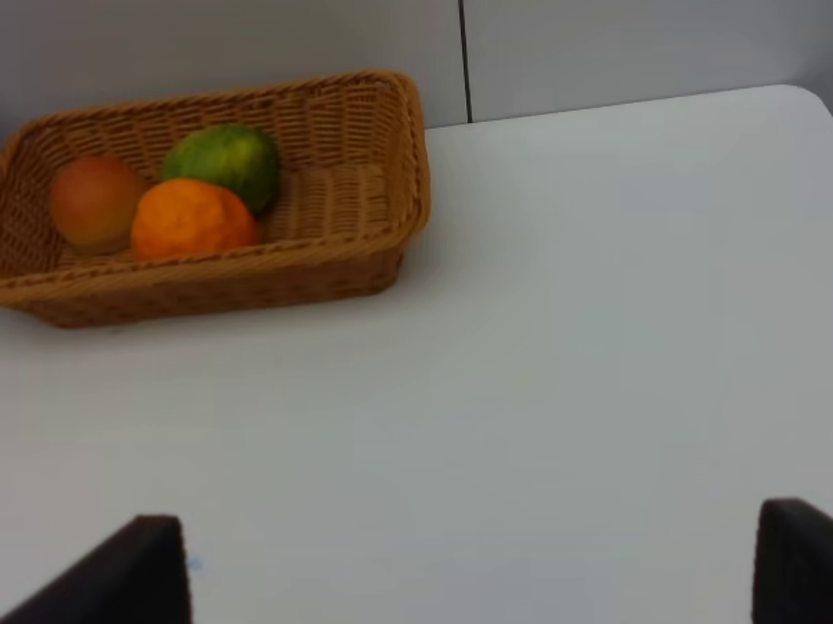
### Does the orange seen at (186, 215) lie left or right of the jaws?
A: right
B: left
B

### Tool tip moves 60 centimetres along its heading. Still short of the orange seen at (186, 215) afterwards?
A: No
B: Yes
A

